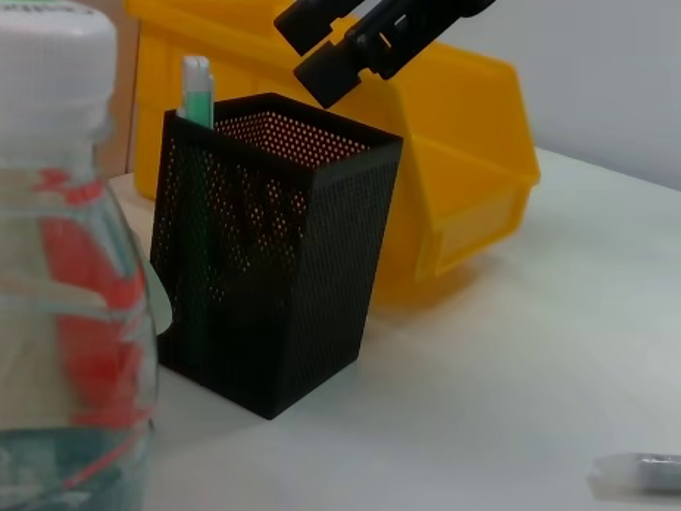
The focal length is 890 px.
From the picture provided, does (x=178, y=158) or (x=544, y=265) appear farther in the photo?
(x=544, y=265)

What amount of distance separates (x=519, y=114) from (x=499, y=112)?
0.48 inches

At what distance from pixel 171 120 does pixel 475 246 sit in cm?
21.0

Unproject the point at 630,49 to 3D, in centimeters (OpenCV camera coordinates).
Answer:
(26.9, -19.1, 81.9)

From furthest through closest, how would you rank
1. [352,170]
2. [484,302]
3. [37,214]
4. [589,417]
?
[484,302], [589,417], [352,170], [37,214]

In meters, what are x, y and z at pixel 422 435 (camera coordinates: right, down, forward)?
(0.035, 0.075, 0.377)

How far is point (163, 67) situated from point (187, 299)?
0.187 meters

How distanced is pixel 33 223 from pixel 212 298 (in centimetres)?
20.8

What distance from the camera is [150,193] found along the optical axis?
547 mm

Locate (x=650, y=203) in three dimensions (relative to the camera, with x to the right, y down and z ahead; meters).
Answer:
(0.262, -0.043, 0.747)

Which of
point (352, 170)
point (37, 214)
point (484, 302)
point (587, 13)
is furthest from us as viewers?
point (587, 13)

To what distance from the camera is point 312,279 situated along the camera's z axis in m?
0.353

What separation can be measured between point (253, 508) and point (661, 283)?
0.364 m

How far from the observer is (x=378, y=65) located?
15.65 inches

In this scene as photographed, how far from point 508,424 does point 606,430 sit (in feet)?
0.155

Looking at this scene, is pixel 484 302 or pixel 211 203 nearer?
pixel 211 203

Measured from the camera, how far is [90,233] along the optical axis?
0.165 m

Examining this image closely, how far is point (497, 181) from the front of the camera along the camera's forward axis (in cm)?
53.8

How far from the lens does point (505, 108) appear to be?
532mm

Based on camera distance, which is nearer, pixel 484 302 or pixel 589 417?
pixel 589 417

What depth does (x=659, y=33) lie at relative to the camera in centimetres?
80.4

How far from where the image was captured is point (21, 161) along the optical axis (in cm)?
14.9

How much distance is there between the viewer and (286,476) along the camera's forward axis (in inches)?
13.29
